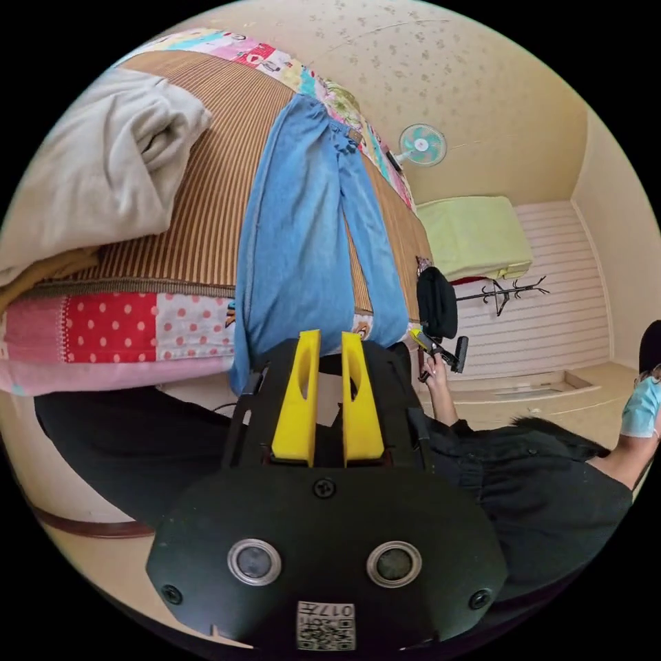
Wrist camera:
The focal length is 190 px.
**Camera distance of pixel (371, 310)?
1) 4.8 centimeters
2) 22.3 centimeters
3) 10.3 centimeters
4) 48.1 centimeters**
4)

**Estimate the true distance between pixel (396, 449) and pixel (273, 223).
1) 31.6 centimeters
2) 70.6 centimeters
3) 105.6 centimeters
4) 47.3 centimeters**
1)

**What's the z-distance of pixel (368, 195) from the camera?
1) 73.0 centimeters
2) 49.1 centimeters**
2)

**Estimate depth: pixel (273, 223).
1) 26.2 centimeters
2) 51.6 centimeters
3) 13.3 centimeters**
1)

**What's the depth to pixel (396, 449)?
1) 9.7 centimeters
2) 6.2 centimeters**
2)

